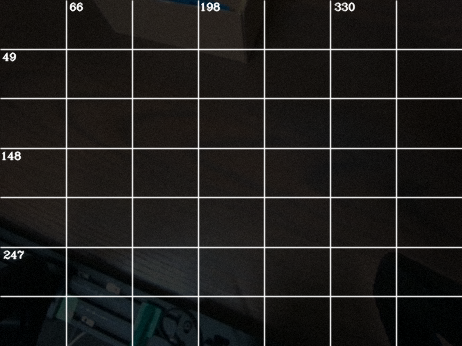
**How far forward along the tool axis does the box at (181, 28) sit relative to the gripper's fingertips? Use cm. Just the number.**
35.7

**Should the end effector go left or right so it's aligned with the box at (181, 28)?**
left

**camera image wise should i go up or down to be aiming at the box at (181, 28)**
up

